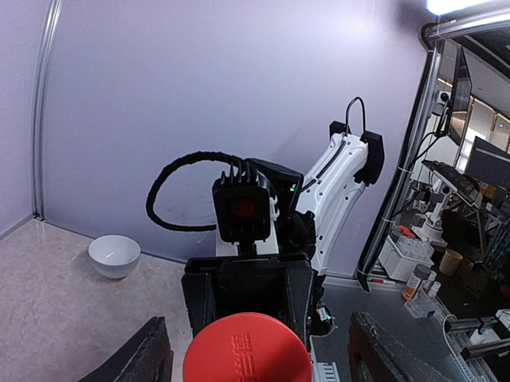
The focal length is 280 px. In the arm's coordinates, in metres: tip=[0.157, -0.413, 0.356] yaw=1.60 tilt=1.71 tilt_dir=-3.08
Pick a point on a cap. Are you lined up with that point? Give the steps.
Cap: pixel (245, 346)
Spot straight below the gripper: (254, 344)
Error right in the picture ≈ -0.004 m
Error up in the picture ≈ 0.000 m
Picture right, in the arm's axes = (cos(yaw), sin(yaw)) = (cos(1.60), sin(1.60)) = (-0.029, 1.000)
Picture up, in the arm's axes = (-sin(yaw), cos(yaw)) = (-1.000, -0.029)
Move = error right · picture right + error up · picture up = -0.004 · (-0.029, 1.000) + 0.000 · (-1.000, -0.029) = (0.000, -0.004) m
Target = tip + move = (0.157, -0.413) + (0.000, -0.004) = (0.157, -0.417) m
Length of the move = √(0.000² + (-0.004)²) = 0.004 m
Lined up (within 0.02 m)? 0.004 < 0.02, so yes
